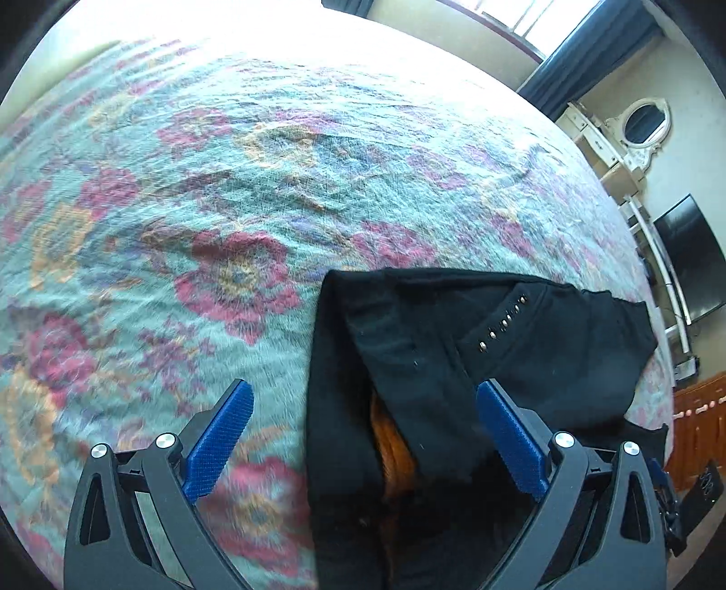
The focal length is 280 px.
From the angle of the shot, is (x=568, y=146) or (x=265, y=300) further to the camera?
(x=568, y=146)

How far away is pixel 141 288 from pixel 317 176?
0.16 metres

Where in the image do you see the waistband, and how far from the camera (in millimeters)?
(345,409), 141 millimeters

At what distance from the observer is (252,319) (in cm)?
14.6

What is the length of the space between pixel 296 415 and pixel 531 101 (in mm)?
3281

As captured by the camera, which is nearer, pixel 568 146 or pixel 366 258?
pixel 366 258

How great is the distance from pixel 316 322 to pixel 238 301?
47 mm

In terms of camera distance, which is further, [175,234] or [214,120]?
[214,120]

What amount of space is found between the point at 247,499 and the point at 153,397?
0.07m

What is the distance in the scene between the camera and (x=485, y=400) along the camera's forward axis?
0.10m

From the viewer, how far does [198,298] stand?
0.456ft

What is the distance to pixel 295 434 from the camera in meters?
0.13

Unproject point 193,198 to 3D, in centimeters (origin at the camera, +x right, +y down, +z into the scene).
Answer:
(-11.9, -7.5, 16.0)

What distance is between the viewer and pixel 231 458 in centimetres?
11.3

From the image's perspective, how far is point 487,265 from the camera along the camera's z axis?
23.4 centimetres

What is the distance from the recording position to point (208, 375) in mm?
125

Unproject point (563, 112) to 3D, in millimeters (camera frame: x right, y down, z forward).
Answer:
(2135, -2030, 1809)

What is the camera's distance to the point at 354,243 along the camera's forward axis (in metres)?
0.19
